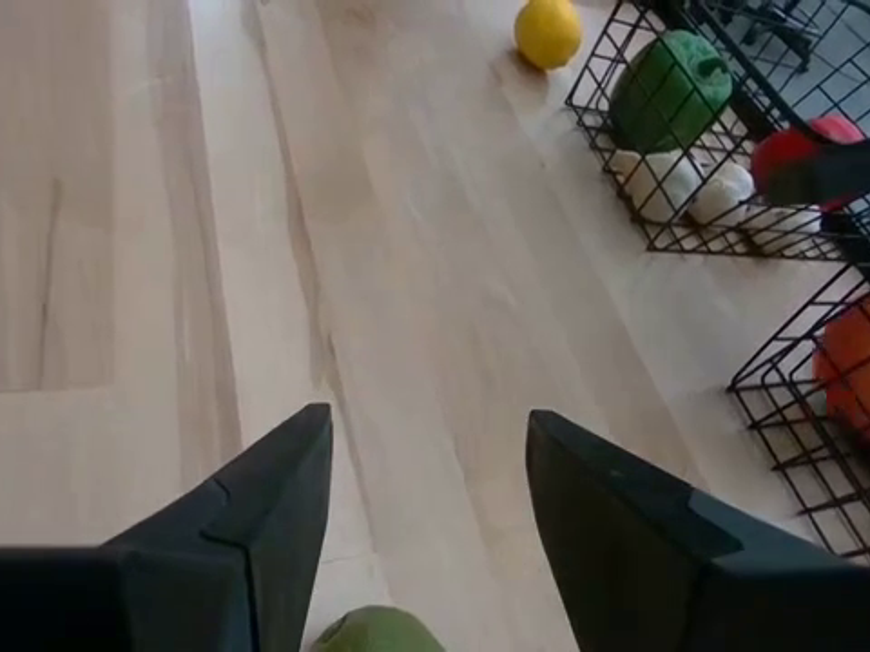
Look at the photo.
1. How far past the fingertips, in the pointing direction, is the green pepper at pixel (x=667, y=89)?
about 366 mm
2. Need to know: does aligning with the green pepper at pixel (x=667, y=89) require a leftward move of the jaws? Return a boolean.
false
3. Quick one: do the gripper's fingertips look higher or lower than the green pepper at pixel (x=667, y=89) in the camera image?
lower
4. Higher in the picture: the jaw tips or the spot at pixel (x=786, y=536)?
the jaw tips
